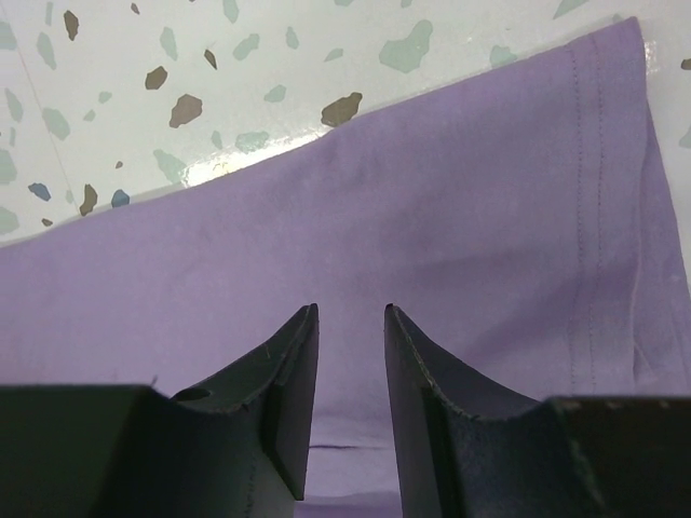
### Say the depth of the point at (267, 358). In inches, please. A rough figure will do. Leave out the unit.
4

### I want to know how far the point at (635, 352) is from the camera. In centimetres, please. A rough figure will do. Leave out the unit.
17

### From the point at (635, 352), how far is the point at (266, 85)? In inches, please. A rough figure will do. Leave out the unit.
7

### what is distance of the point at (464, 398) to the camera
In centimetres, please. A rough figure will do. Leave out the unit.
7

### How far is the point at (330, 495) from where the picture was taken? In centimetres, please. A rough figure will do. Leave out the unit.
24

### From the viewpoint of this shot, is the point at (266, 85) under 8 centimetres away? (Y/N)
N

